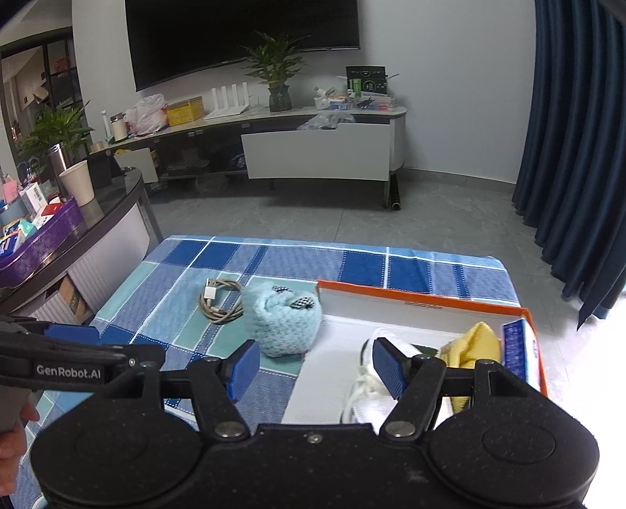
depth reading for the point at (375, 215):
126.4 cm
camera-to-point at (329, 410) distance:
24.1 cm
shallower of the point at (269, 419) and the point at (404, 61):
the point at (269, 419)
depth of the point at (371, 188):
146.8 cm
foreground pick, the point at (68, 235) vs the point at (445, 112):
the point at (68, 235)
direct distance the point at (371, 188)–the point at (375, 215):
28.0 cm
